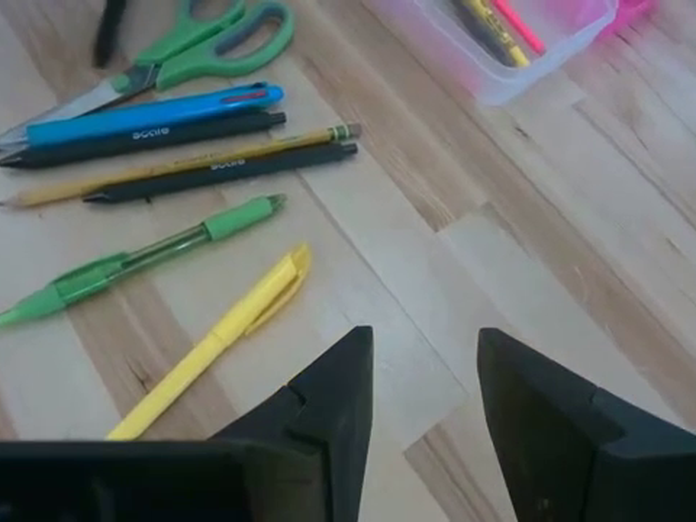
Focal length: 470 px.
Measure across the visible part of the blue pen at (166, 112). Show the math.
Physical span ≈ 13.4 cm
Edge pixels: (27, 138), (282, 92)
Span in pixels = √((282 − 27)² + (138 − 92)²) = 259 px
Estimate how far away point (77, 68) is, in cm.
27.0
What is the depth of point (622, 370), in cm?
25.4
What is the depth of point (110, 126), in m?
0.25
